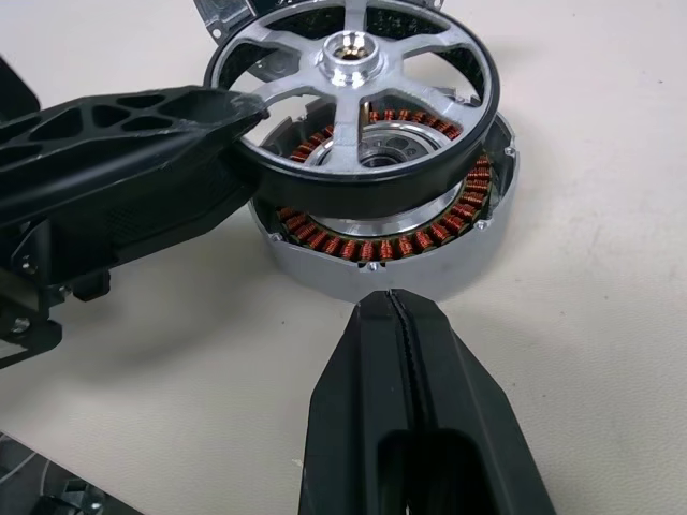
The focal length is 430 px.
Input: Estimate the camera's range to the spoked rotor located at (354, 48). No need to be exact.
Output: 5in
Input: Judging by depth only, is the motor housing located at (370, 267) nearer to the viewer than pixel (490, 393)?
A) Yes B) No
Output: B) No
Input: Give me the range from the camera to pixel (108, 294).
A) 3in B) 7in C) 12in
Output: B) 7in
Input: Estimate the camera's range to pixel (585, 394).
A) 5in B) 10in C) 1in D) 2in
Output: A) 5in
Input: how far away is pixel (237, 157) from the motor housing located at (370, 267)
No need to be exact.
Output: 2in
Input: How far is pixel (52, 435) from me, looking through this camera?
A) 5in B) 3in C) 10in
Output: A) 5in
